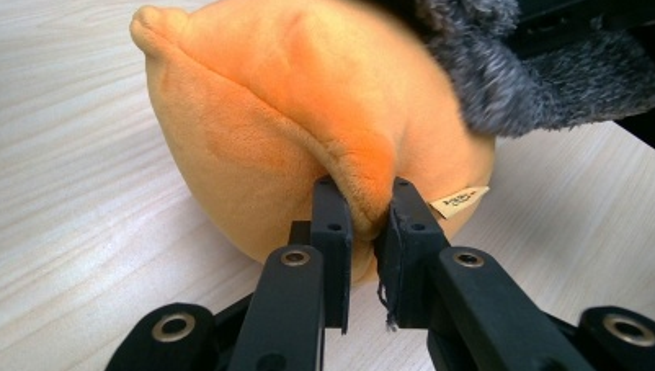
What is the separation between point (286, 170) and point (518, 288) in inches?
2.42

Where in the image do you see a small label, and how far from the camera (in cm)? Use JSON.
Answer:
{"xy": [459, 203], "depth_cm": 11.9}

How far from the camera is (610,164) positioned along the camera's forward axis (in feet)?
0.913

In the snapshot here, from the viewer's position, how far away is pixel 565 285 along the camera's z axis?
19.8 cm

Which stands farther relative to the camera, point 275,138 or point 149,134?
point 149,134

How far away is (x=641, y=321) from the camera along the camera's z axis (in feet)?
0.187

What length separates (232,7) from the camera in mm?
95

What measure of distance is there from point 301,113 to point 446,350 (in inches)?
2.48

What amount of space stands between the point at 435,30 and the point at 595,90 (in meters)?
0.067

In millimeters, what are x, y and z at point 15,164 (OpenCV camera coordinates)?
(-148, -10, 167)

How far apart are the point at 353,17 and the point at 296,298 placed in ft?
0.306

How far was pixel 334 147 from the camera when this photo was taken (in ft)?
0.292

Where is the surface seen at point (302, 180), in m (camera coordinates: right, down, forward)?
(-0.007, -0.001, 0.099)

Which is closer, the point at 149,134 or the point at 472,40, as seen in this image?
the point at 472,40

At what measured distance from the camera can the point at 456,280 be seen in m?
0.064

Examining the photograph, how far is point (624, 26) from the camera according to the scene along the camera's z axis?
11.4 cm

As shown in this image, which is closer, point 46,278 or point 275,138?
point 275,138

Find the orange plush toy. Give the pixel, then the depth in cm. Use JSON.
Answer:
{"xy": [278, 138], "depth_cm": 9.5}

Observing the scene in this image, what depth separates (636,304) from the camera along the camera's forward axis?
7.94 inches
